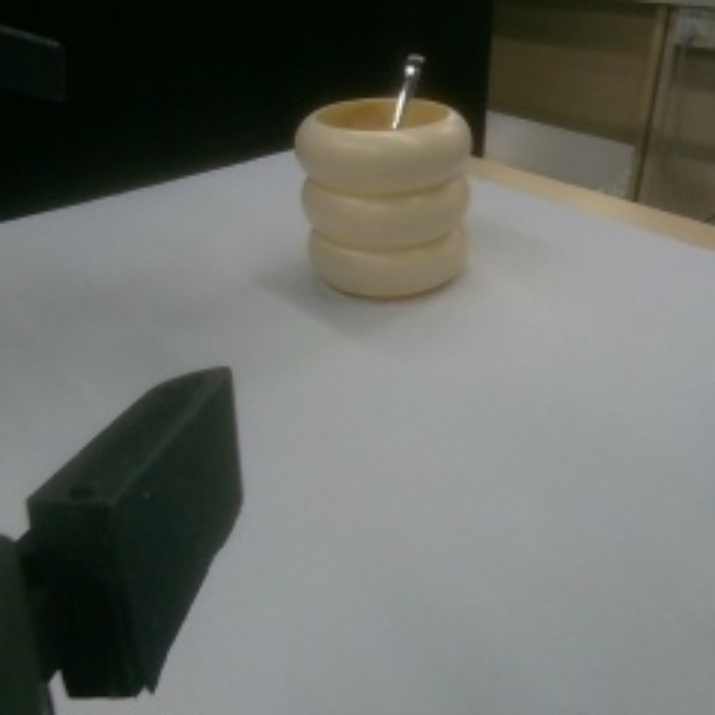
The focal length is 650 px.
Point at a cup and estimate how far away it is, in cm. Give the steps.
Location: (385, 198)
Edge pixels: (302, 198), (469, 198)
Apparent size = 469 - 302 = 167 px
Actual size: about 9.8 cm
Distance from the camera = focal length * actual size / apparent size = 650 * 9.8 / 167 = 38.1 cm
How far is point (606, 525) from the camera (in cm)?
24.7
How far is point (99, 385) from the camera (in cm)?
32.6
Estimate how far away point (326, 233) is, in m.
0.39
